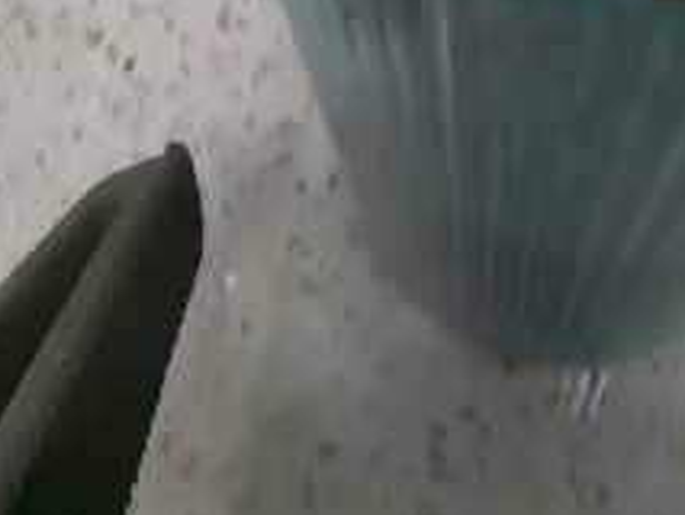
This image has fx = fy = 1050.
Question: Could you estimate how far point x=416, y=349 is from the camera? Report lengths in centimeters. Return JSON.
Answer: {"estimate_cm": 16.9}

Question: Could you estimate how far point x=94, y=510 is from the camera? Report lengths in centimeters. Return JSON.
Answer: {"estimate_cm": 9.8}

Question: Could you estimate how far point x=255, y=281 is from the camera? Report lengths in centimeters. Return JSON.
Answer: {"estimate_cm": 17.6}

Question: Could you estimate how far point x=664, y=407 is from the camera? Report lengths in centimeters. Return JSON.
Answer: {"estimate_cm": 16.1}

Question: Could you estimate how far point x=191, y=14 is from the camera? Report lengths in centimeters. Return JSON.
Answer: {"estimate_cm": 19.7}

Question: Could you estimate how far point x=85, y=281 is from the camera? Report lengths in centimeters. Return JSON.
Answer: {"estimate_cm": 10.3}

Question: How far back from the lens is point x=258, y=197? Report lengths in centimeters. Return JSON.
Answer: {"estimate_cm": 18.2}

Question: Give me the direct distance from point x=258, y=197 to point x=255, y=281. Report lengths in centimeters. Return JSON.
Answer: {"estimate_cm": 1.5}

